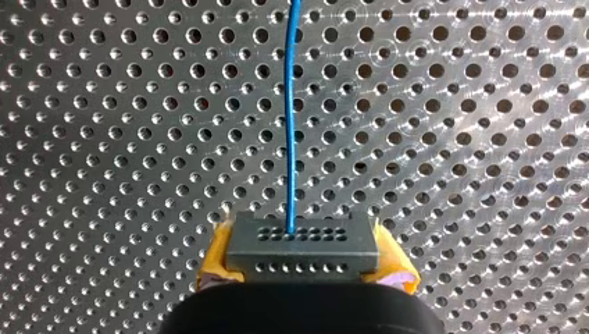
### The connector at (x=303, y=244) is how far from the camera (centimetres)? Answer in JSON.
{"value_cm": 11.4}

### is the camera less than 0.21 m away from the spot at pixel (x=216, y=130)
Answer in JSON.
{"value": false}

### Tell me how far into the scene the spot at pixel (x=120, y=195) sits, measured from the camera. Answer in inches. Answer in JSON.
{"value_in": 11.6}

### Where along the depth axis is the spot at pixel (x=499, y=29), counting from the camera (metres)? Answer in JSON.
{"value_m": 0.228}

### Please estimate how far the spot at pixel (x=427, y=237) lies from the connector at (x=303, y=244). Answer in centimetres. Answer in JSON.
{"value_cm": 18.8}

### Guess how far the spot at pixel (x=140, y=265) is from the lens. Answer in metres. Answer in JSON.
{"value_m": 0.318}

